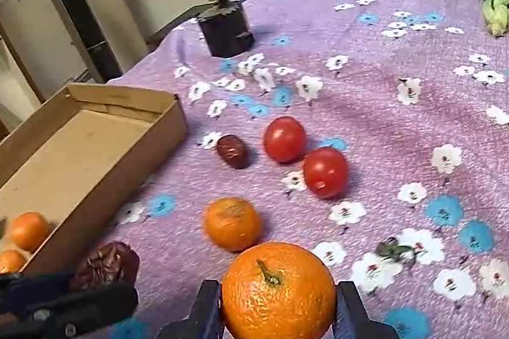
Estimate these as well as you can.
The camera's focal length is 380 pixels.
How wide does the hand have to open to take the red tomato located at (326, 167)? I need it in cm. About 2.7 cm
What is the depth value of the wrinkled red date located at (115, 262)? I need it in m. About 0.167 m
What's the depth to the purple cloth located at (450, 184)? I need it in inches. About 7.8 in
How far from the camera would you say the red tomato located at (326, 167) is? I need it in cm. About 21.9 cm
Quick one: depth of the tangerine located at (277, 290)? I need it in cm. About 11.2 cm
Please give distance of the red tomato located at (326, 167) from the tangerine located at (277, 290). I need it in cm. About 11.9 cm
